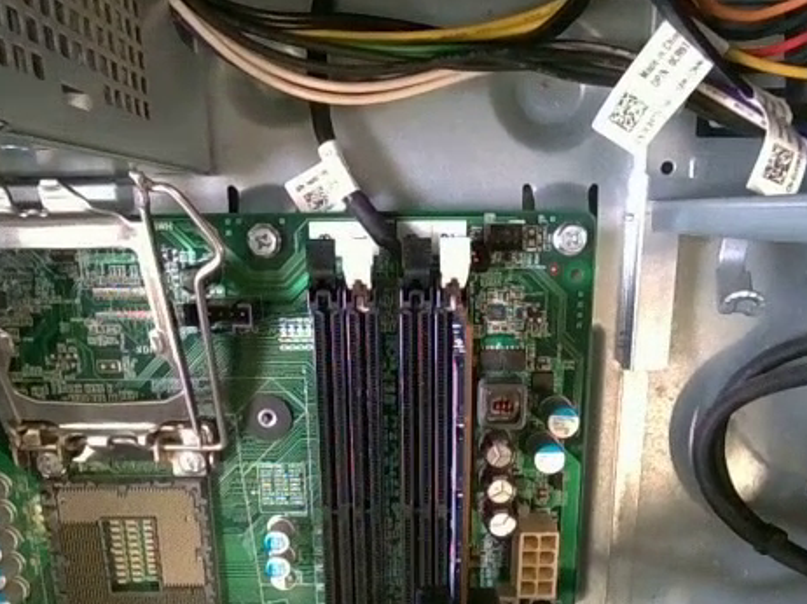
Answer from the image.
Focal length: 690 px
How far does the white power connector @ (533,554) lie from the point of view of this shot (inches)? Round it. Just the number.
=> 7
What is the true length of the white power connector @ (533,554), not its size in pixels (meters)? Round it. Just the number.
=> 0.02
